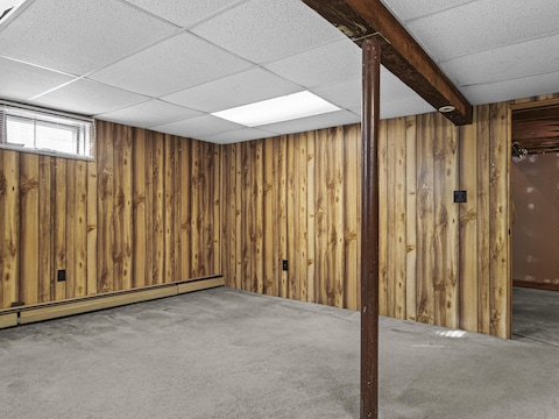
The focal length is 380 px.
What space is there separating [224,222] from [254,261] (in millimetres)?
826

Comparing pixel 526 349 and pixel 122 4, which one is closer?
pixel 122 4

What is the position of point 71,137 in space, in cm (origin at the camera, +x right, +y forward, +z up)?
(-228, 426, 79)

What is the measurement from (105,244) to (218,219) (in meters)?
1.70

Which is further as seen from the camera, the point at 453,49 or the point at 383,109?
the point at 383,109

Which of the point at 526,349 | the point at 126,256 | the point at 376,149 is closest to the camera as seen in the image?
the point at 376,149

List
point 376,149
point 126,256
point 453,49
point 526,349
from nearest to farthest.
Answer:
1. point 376,149
2. point 453,49
3. point 526,349
4. point 126,256

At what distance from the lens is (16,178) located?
388 centimetres

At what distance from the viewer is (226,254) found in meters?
5.81

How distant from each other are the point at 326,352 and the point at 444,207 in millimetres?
1893

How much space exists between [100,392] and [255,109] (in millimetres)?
2788

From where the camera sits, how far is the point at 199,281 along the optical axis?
216 inches

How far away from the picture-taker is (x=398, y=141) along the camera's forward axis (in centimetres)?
406

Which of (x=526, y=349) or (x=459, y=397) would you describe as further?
(x=526, y=349)

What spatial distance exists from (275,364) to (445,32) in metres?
2.48

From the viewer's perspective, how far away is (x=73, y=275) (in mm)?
4256

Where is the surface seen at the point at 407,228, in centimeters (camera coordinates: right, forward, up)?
(138, 397, -21)

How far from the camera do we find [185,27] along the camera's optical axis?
2.23m

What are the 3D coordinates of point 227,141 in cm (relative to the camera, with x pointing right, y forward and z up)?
(-75, 559, 101)

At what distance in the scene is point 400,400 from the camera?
2182 millimetres

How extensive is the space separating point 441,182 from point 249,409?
2.82 m

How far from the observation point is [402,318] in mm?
3960

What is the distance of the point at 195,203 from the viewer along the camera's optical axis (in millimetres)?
5485
